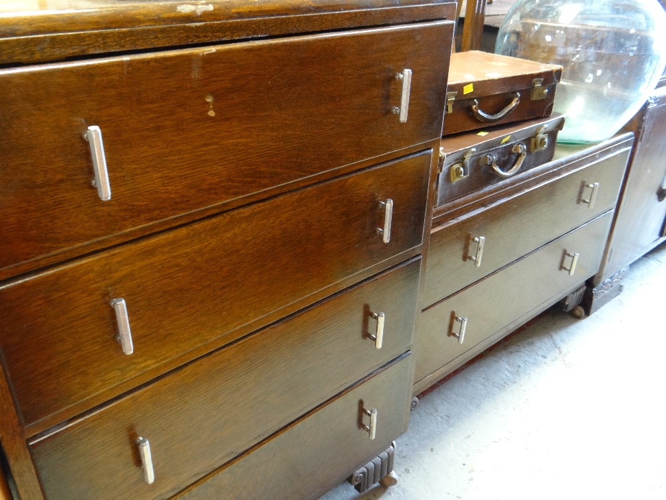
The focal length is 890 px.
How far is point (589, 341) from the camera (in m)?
2.400
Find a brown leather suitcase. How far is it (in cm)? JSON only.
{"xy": [493, 155], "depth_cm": 181.4}
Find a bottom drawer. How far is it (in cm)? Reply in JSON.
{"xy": [506, 296], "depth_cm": 206.8}
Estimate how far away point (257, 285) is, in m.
1.395
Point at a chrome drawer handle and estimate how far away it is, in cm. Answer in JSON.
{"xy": [98, 162], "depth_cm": 118.0}
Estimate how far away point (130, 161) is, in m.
1.215
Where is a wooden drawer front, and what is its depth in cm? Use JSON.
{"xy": [517, 225], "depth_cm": 195.6}
